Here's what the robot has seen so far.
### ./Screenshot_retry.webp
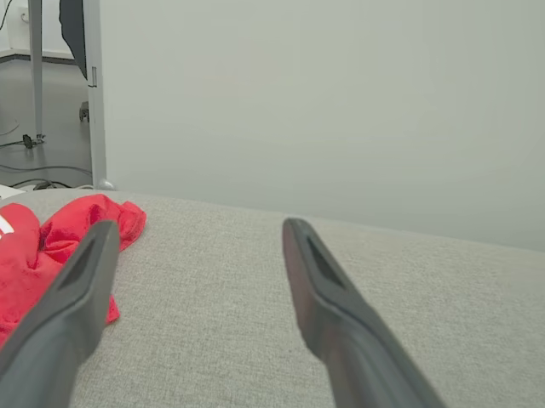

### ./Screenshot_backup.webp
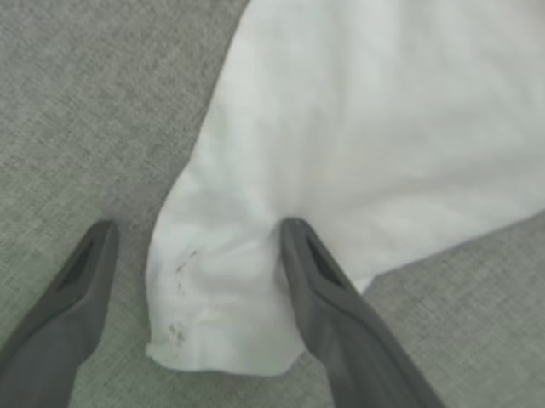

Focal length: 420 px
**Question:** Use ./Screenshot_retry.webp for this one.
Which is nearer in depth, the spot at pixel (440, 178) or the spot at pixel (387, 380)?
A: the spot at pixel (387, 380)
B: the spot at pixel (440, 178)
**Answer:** A: the spot at pixel (387, 380)

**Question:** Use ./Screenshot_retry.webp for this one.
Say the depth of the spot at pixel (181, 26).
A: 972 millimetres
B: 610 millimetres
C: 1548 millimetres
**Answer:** B: 610 millimetres

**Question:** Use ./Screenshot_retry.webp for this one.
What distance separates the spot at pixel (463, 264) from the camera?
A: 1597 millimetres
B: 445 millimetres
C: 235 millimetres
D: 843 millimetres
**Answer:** B: 445 millimetres

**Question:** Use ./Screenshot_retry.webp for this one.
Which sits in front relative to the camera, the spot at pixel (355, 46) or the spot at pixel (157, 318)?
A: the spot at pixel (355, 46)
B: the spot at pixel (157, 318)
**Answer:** B: the spot at pixel (157, 318)

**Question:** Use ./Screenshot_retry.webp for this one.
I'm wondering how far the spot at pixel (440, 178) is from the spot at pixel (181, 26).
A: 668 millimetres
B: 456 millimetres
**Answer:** B: 456 millimetres

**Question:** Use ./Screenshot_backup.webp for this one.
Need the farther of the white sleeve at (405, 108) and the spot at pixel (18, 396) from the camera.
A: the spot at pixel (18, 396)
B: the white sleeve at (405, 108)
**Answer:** B: the white sleeve at (405, 108)

